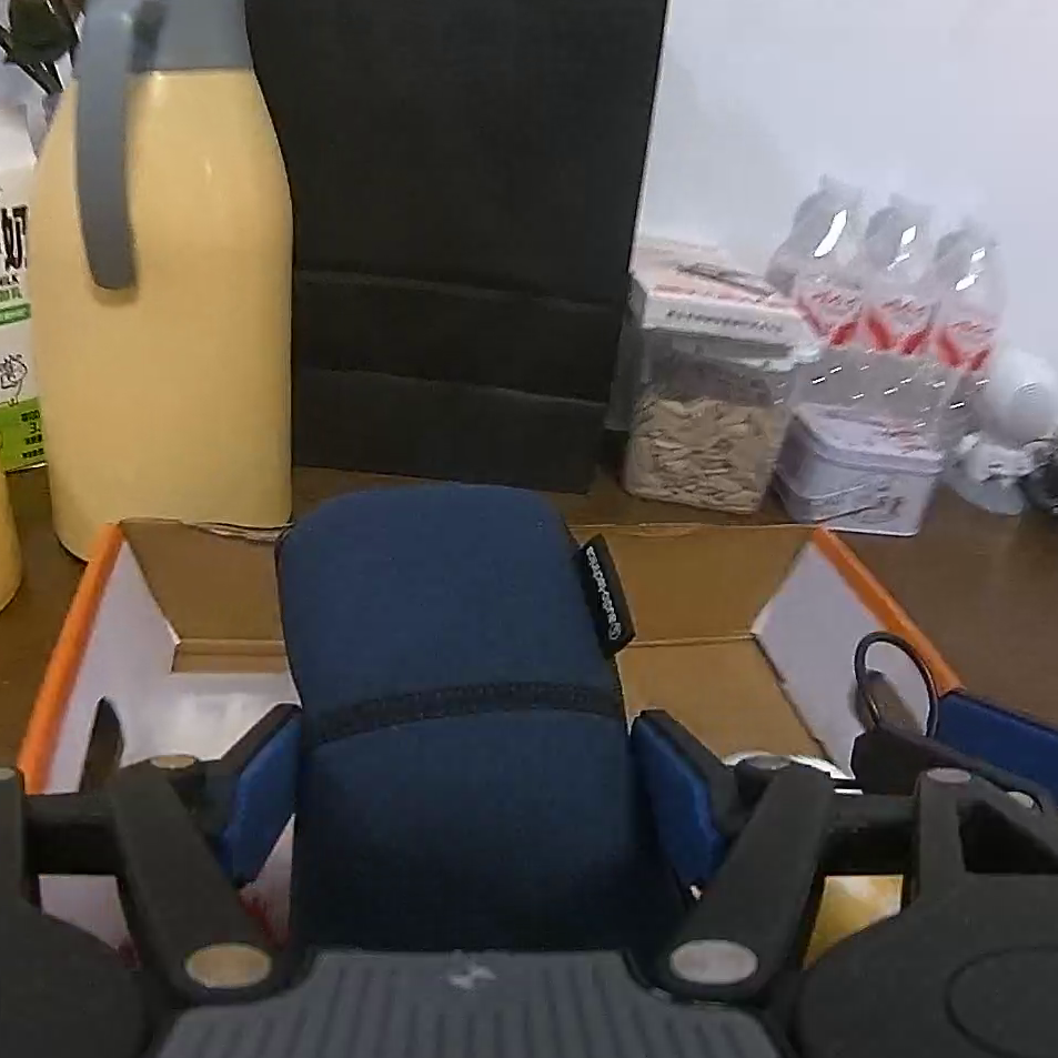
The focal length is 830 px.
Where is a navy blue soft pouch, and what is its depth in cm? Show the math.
Position in the image: (445, 666)
Opposite edges: (298, 722), (623, 713)
Size in pixels = sqrt((623 - 298)^2 + (722 - 713)^2) = 325 px
Physical size ≈ 5.5 cm
Distance from the camera = focal length * physical size / size in pixels = 830 * 5.5 / 325 = 14.0 cm
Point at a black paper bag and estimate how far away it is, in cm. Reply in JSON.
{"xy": [466, 221], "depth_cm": 46.3}
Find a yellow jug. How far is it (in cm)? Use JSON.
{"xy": [169, 266], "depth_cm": 33.4}
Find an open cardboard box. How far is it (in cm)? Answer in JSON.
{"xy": [833, 578], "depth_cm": 36.1}
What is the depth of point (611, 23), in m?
0.39
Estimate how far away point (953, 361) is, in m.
0.55
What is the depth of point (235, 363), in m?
0.38
